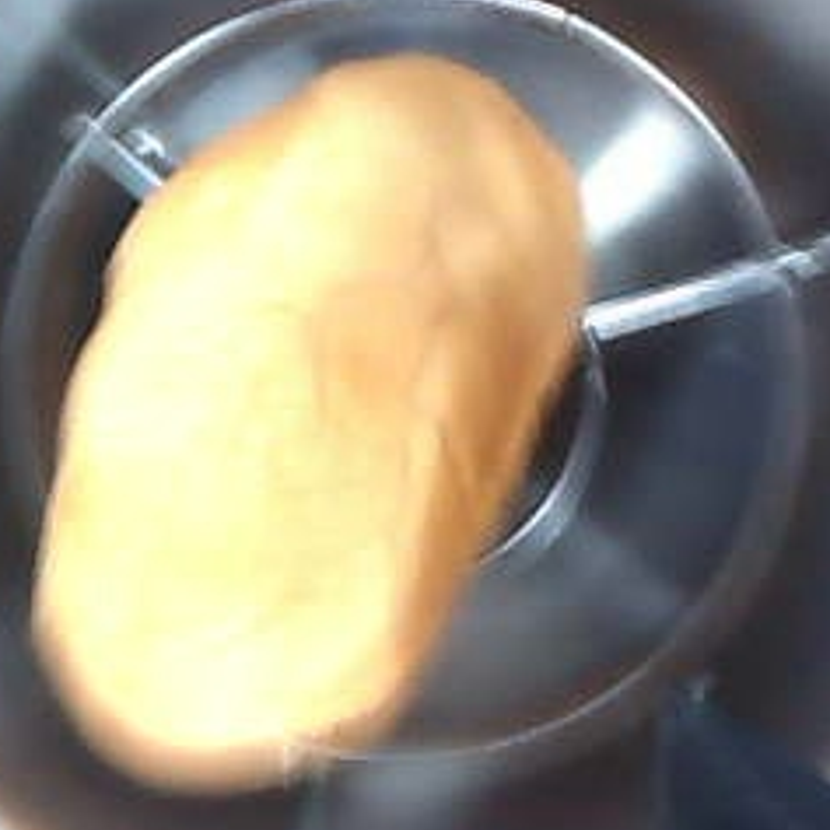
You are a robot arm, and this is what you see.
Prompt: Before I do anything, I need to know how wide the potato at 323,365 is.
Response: Width-wise, the potato at 323,365 comes in at 5.0 centimetres.

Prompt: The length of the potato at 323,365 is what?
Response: End to end, the potato at 323,365 spans about 9.0 centimetres.

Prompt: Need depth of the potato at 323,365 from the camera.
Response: The potato at 323,365 lies at roughly 16.8 centimetres from the camera.

